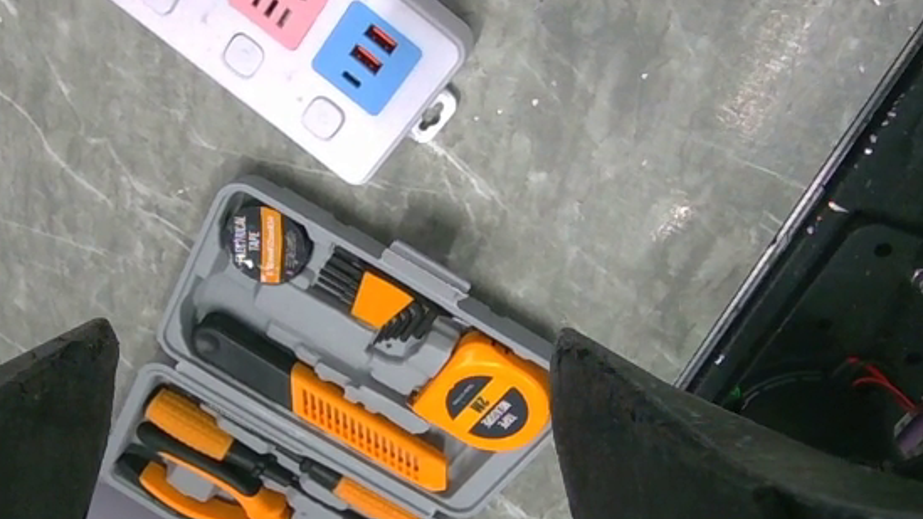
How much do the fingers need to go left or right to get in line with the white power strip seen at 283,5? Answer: Estimate: 2.7 cm to the left.
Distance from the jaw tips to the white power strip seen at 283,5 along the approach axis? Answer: Approximately 17.4 cm.
